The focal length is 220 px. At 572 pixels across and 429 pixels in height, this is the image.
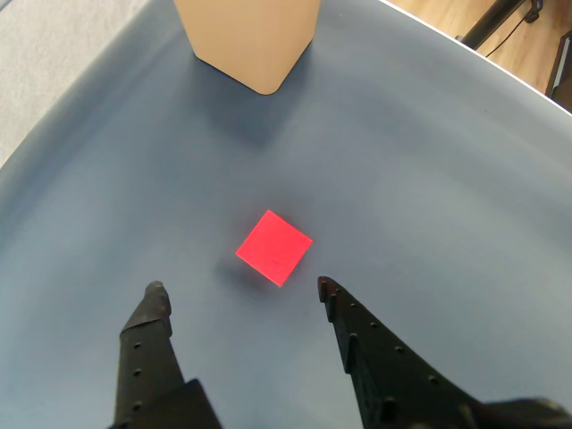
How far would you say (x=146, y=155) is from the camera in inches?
7.26

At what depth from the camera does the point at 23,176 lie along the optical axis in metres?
0.173

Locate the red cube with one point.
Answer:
(274,247)

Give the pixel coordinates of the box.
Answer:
[248, 39]

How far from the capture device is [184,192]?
182 mm

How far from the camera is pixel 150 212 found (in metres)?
0.178

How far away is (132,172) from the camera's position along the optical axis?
0.596 feet

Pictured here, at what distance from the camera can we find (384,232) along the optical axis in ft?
0.610

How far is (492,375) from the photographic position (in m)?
0.173

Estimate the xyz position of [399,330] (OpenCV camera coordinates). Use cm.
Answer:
(9.4, 9.2, 17.4)

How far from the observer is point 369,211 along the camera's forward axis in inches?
7.40

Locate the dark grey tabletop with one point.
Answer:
(448, 206)

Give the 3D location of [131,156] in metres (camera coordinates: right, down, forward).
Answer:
(-0.123, -0.048, 0.183)
